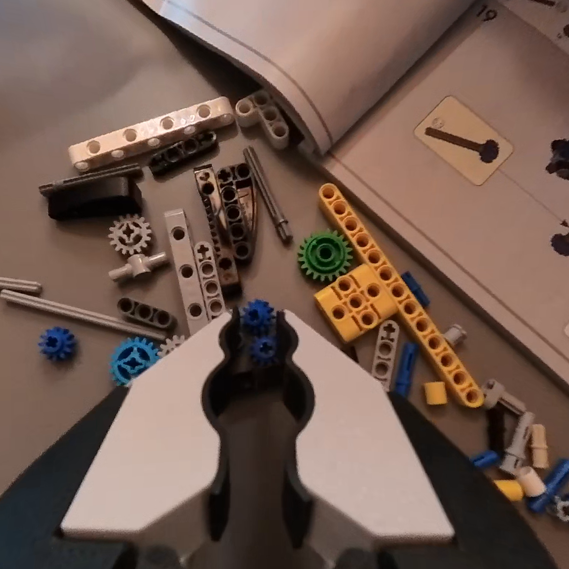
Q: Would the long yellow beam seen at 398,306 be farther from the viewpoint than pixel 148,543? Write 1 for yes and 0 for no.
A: 1
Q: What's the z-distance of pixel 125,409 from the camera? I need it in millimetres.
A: About 82 millimetres
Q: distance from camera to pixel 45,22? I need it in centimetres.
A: About 19.3 centimetres
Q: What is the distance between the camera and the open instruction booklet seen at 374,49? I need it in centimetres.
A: About 16.6 centimetres
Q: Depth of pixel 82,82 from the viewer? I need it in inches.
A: About 7.3 inches
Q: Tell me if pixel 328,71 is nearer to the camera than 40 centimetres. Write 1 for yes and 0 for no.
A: 1
